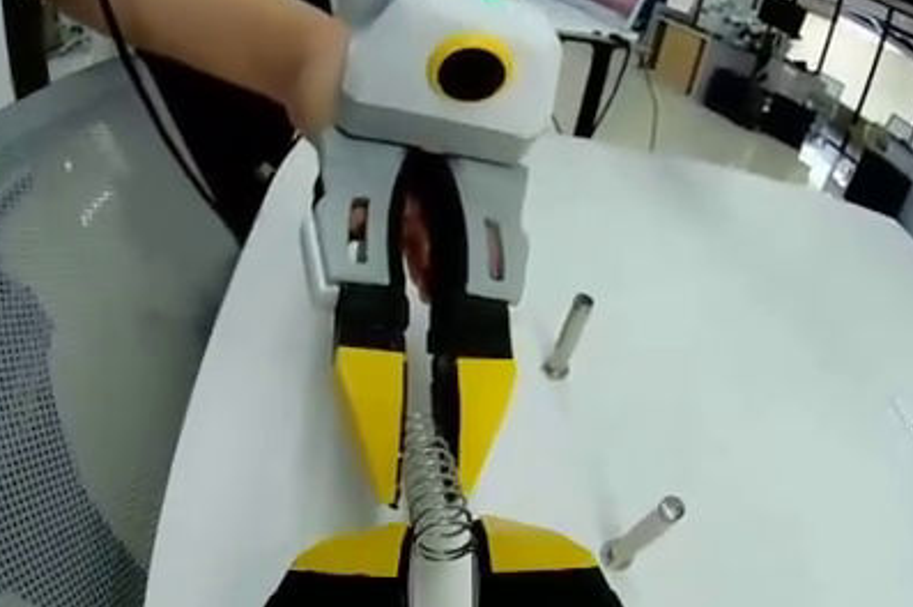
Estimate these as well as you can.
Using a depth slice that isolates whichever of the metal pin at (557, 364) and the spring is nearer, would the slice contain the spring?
Yes.
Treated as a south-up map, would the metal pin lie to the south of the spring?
Yes.
